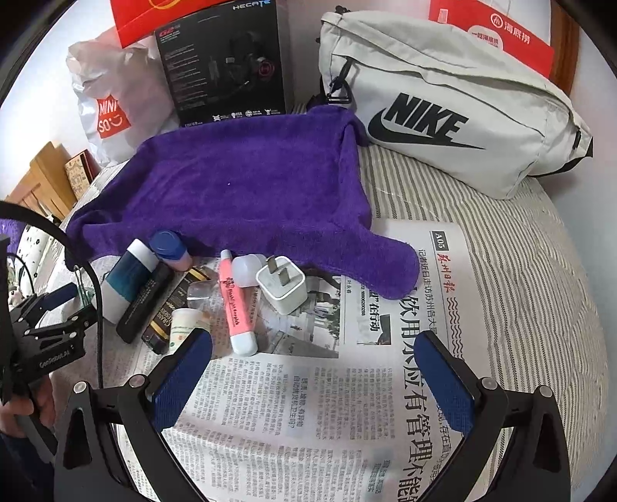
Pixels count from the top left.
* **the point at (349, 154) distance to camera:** 8.5 in
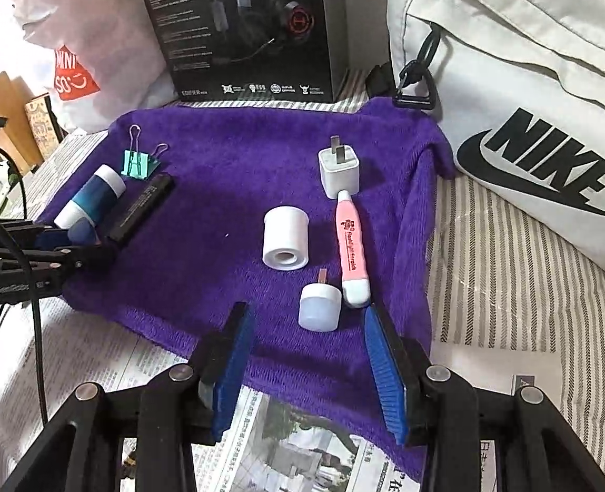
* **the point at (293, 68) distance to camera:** 11.9 in
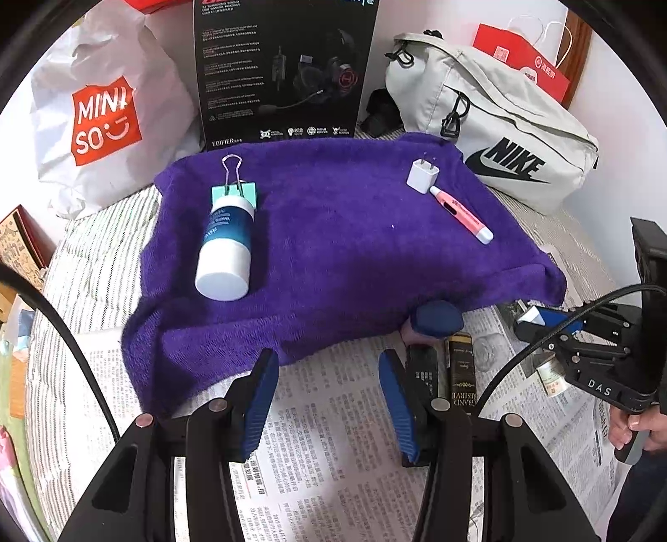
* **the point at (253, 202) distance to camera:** 8.7 in
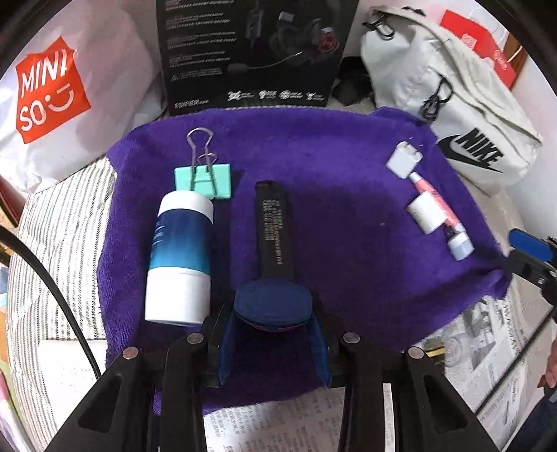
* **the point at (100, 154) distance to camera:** 6.8 in
